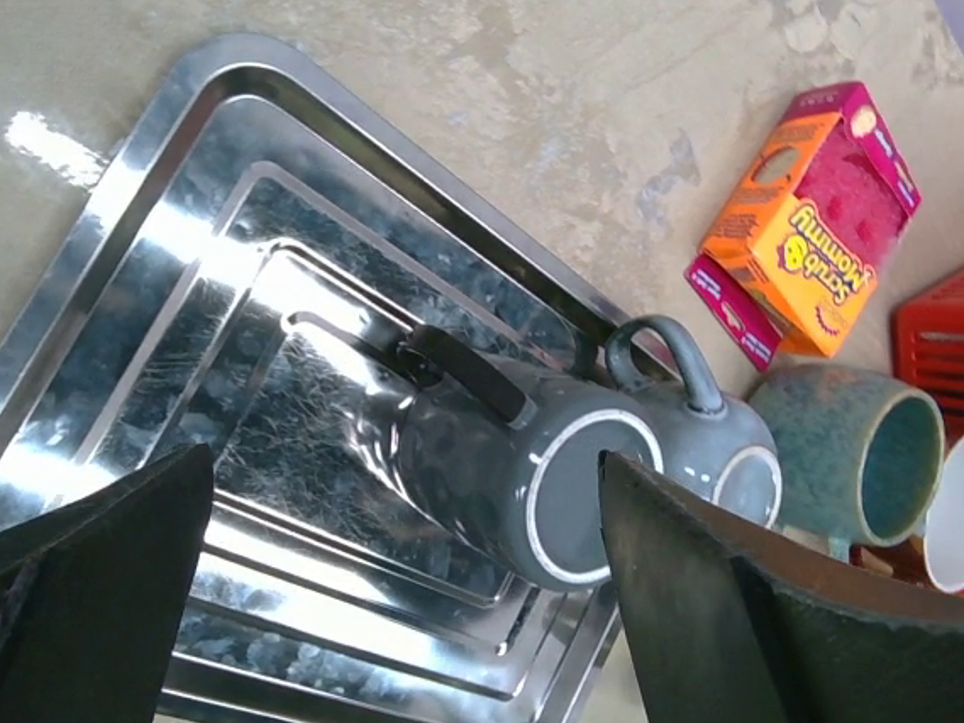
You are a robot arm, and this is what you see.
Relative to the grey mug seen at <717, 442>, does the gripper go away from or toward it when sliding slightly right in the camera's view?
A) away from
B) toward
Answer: B)
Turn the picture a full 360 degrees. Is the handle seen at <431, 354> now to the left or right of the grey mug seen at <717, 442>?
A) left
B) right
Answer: A)
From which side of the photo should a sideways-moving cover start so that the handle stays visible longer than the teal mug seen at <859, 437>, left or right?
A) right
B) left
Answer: A)
